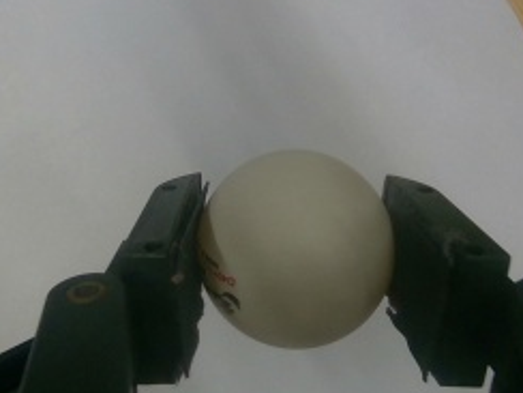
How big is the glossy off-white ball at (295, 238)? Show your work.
Real size: about 3.8 cm
Endpoints: (283, 150), (311, 346)
Size in pixels = sqrt((311 - 283)^2 + (346 - 150)^2) = 198 px
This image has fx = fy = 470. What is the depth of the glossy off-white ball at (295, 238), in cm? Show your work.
Depth = focal length * real size / size in pixels = 470 * 3.8 / 198 = 9.0 cm
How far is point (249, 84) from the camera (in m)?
0.269
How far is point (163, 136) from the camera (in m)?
0.256
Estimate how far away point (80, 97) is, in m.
0.248
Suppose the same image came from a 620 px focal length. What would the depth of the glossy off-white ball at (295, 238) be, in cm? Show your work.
Depth = focal length * real size / size in pixels = 620 * 3.8 / 198 = 11.9 cm
